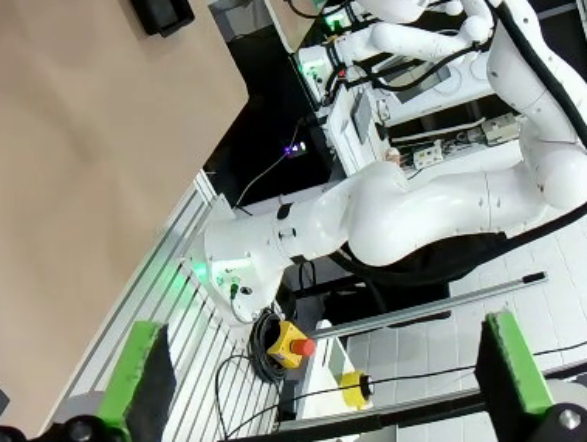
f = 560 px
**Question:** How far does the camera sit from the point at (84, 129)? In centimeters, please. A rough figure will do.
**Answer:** about 62 centimeters

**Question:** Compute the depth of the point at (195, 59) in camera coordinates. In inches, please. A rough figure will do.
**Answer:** about 36 inches

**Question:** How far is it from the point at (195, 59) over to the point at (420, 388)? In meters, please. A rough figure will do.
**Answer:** about 2.71 meters

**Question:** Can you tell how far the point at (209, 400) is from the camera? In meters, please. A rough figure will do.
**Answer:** about 0.95 meters

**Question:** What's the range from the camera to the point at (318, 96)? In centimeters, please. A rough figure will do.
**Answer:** about 208 centimeters

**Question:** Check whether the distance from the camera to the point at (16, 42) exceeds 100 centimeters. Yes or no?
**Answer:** no

